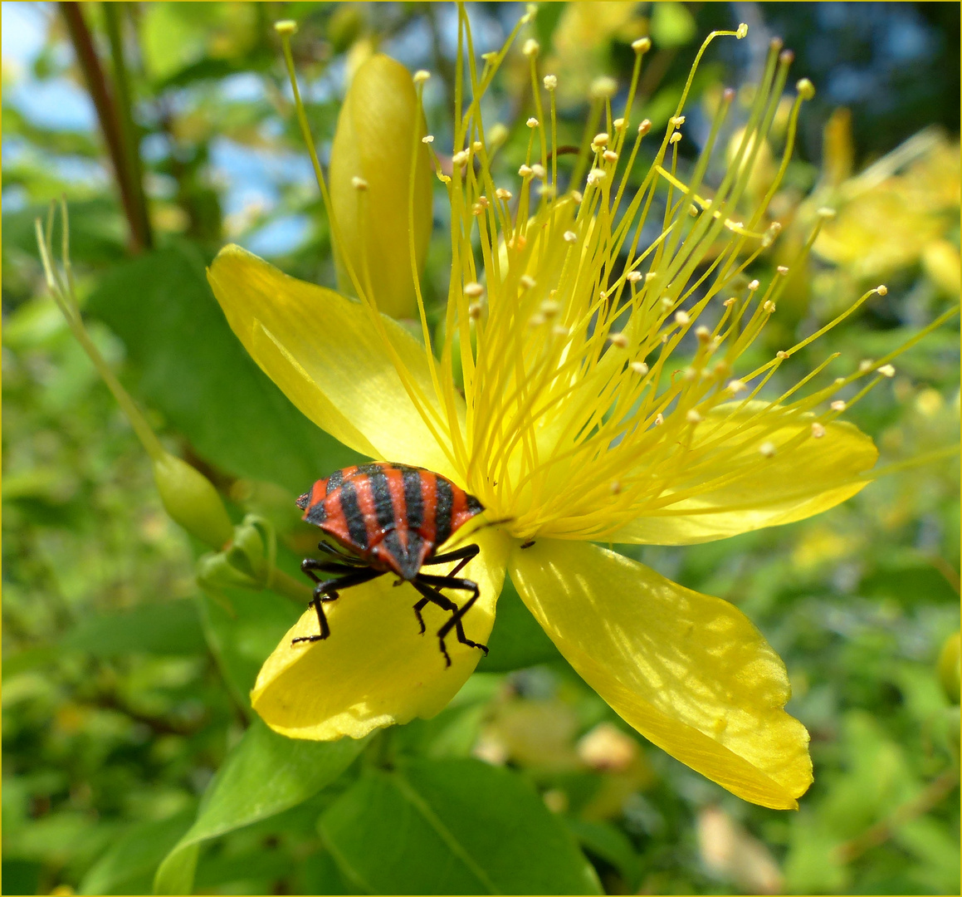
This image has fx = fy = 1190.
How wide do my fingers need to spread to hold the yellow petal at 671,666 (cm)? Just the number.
0.6
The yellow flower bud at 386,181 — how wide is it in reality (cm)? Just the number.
0.5
